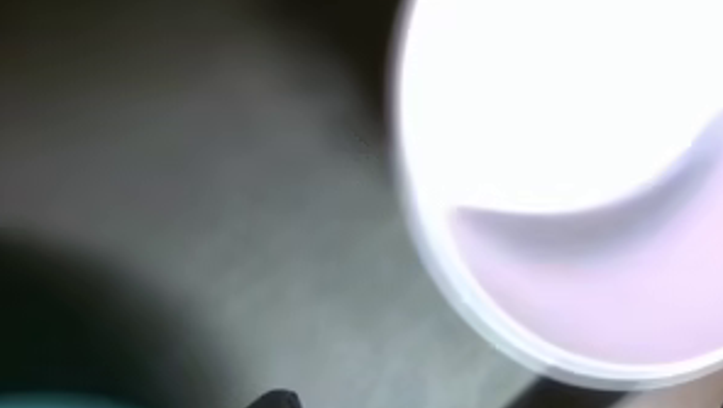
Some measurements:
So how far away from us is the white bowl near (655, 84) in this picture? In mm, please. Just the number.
195
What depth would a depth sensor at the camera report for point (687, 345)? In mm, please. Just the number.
174
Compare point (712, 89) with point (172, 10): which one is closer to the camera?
point (172, 10)
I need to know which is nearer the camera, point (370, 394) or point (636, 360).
point (636, 360)
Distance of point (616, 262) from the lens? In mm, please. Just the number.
193
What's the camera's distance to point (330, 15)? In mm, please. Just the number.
177
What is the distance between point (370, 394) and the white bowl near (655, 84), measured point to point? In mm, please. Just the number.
107
